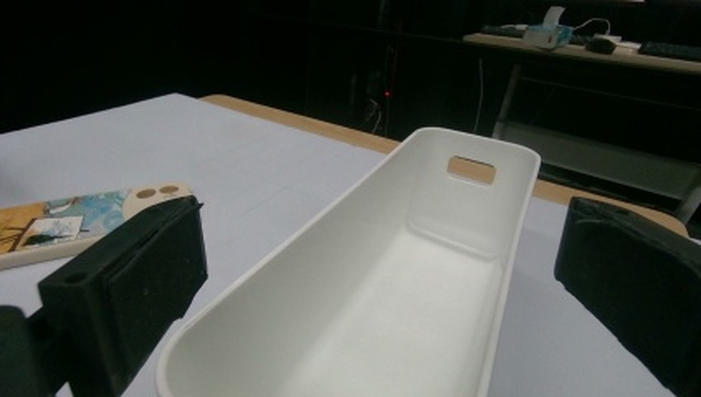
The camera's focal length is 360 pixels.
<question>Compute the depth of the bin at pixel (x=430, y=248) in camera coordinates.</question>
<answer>1.1 feet</answer>
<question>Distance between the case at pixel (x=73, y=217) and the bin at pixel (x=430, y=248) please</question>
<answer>1.0 feet</answer>
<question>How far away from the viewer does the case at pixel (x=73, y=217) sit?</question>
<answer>1.0 feet</answer>
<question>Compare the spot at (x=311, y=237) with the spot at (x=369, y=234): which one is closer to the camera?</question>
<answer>the spot at (x=311, y=237)</answer>
